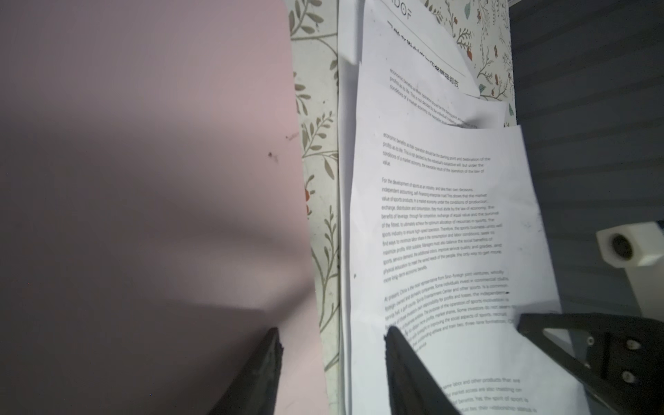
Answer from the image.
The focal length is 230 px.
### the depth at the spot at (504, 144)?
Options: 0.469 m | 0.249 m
0.249 m

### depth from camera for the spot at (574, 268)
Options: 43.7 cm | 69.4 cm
43.7 cm

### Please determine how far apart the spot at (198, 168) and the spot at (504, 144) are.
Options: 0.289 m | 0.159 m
0.289 m

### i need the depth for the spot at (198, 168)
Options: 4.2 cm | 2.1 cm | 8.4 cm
8.4 cm

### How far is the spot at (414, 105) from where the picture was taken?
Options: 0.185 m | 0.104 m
0.185 m

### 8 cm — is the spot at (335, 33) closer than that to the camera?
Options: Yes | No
No

